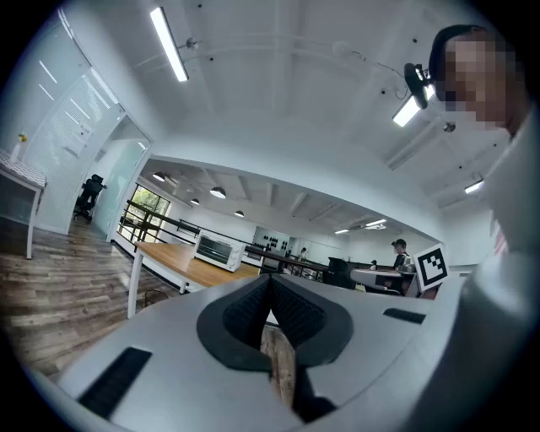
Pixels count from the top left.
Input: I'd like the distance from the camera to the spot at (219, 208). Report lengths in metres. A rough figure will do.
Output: 7.0m.
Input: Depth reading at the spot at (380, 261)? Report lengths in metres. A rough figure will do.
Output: 4.6m.
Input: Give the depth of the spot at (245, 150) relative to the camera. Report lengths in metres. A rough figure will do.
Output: 2.2m.
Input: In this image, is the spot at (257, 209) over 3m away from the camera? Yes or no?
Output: Yes.
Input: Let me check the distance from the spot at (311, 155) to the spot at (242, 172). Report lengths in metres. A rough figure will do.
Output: 1.3m.
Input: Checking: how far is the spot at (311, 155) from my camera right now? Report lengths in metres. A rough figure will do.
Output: 2.2m.
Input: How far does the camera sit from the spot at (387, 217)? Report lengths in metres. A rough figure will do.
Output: 2.0m.
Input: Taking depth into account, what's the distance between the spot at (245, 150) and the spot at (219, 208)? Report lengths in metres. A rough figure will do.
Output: 5.5m.
